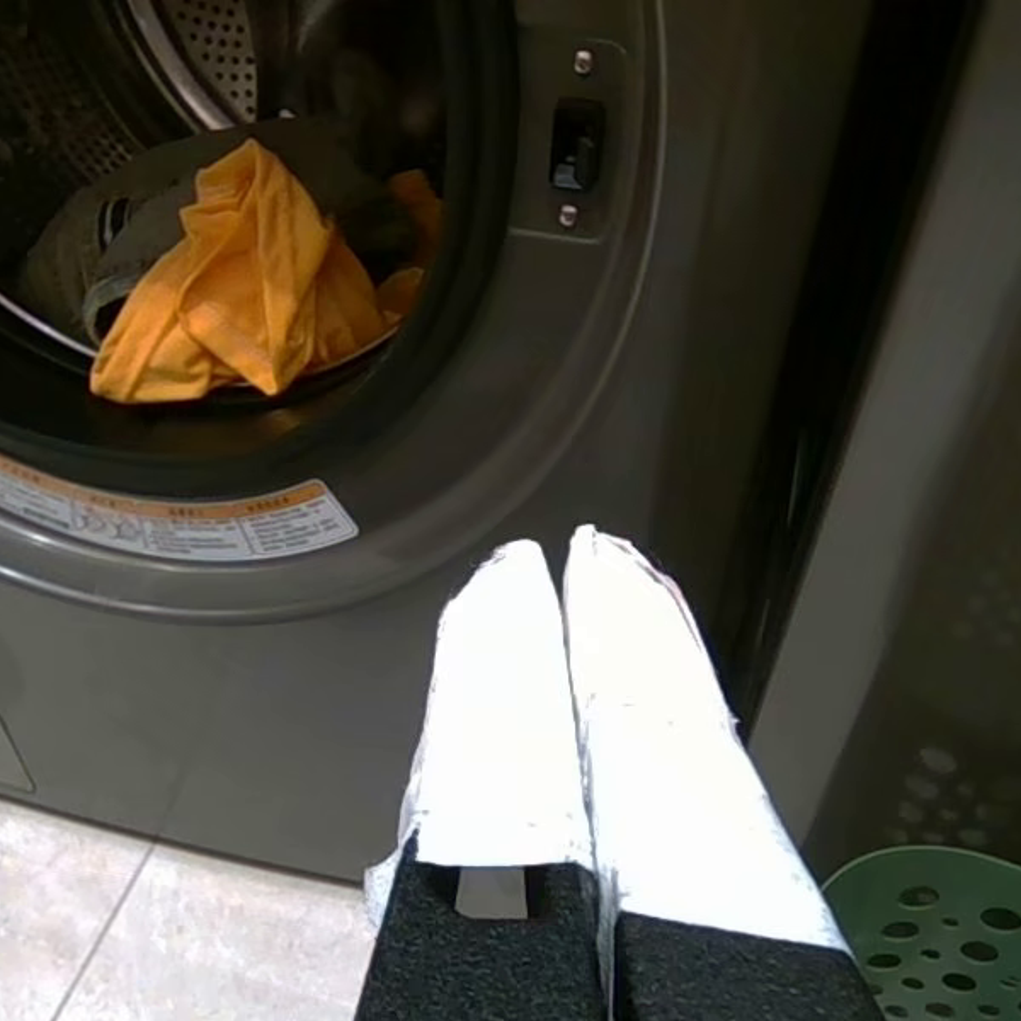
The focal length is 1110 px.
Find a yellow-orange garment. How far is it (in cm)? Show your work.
Location: (254, 303)
Opposite edges: (91, 384), (334, 227)
Span in the image = √((334 - 91)² + (384 - 227)²) = 289 px
Physical span ≈ 17.0 cm
Depth = focal length × physical span / span in the image = 1110 × 17.0 / 289 = 65.3 cm
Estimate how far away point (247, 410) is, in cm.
65.1
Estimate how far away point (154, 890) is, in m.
0.841
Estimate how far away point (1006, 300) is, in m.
0.387
